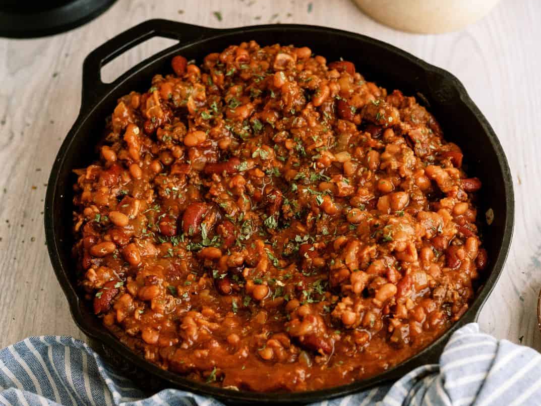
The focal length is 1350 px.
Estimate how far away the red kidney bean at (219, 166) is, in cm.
83.6
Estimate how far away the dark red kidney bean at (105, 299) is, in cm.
78.6
